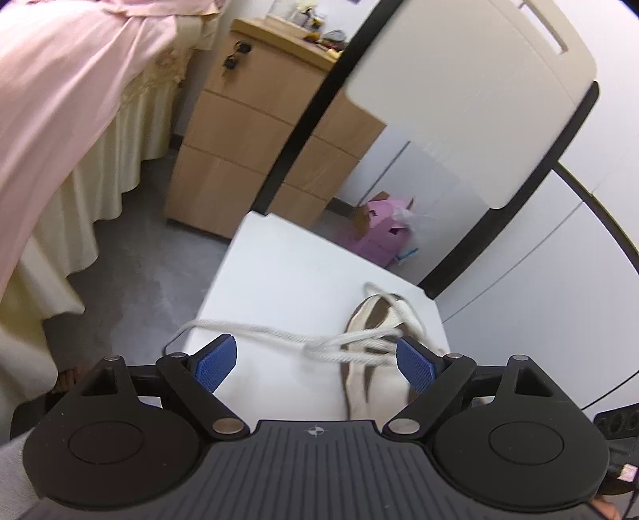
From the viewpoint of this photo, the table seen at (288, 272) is three hundred fifty millimetres away.
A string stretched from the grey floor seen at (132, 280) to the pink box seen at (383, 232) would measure seven hundred twelve millimetres.
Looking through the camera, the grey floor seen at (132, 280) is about six hundred thirty-eight millimetres away.
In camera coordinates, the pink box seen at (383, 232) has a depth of eight hundred eighty-seven millimetres.
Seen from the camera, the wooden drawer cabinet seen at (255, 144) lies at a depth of six hundred thirty-five millimetres.
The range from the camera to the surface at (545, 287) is four hundred eighty-nine millimetres.
